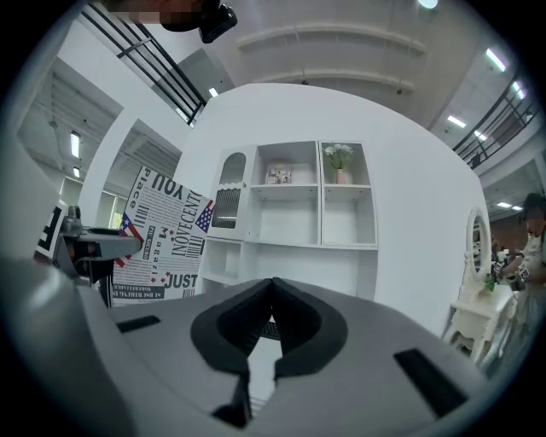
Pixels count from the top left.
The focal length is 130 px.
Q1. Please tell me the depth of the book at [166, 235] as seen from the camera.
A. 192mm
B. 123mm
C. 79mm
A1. A

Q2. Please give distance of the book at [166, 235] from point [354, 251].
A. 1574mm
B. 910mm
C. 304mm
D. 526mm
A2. B

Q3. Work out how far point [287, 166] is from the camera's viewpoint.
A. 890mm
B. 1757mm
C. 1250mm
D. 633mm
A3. A

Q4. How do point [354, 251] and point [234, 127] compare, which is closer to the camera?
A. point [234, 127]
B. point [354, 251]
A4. B

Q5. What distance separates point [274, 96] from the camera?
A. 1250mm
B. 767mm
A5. A

